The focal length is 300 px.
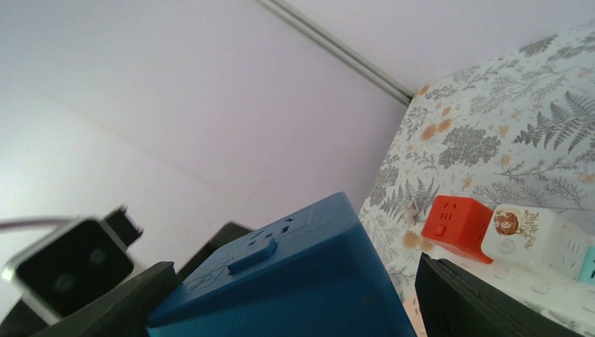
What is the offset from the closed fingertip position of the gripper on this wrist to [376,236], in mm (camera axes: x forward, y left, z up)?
(521, -157, -101)

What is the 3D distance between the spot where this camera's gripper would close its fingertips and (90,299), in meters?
0.128

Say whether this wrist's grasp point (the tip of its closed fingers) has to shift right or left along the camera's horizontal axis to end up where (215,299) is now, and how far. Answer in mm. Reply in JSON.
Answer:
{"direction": "left", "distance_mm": 20}

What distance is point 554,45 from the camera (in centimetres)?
46.0

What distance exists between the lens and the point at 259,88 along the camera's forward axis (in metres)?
0.712

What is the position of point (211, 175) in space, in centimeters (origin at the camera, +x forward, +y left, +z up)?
(67.5, 19.5, -0.9)

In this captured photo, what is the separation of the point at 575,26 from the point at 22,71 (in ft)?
3.116

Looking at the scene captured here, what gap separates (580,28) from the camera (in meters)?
0.435

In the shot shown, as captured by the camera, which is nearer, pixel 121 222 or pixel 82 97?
pixel 121 222

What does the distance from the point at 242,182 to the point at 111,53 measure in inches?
15.03

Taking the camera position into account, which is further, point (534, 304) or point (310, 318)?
point (534, 304)

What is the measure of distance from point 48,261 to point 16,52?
0.657 metres

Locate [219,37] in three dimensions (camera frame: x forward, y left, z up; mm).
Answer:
(687, 182, 306)

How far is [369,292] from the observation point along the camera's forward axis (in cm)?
6.4

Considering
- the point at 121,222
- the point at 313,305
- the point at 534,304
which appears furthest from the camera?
the point at 534,304

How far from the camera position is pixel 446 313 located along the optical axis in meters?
0.081

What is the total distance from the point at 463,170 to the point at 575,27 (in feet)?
0.845

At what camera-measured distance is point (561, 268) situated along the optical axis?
0.261 m

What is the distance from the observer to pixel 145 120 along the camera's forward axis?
63.6 cm

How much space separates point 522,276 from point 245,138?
558mm

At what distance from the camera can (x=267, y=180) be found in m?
0.713

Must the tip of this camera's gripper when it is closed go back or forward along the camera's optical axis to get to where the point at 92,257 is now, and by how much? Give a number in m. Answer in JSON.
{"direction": "forward", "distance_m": 0.063}

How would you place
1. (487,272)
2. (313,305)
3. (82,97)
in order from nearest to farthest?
(313,305) < (487,272) < (82,97)

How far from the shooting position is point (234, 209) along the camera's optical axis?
0.689 meters

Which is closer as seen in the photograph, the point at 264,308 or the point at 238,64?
the point at 264,308

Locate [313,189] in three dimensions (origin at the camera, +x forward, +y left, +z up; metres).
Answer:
(0.748, -0.038, -0.045)

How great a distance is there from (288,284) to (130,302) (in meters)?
0.039
